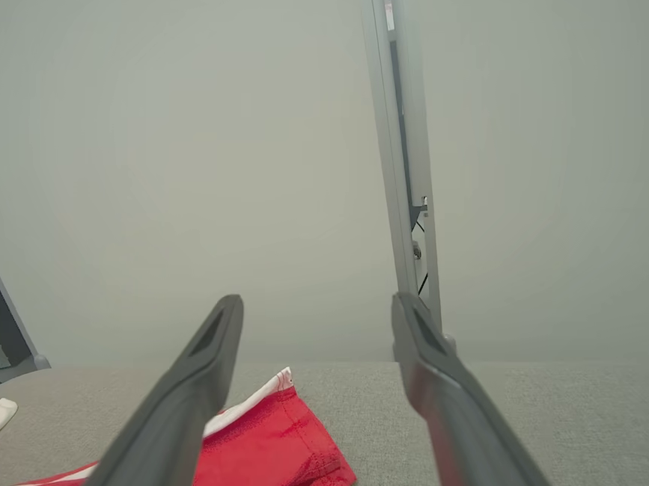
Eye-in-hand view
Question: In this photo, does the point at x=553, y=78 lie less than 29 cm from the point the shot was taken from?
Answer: No

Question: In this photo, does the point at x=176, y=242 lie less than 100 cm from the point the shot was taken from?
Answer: Yes

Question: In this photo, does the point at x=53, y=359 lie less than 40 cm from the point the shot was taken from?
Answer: No

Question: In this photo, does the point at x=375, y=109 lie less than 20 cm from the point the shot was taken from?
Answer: No

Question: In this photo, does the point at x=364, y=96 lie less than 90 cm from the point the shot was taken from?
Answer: Yes

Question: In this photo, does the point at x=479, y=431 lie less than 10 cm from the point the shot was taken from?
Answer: Yes

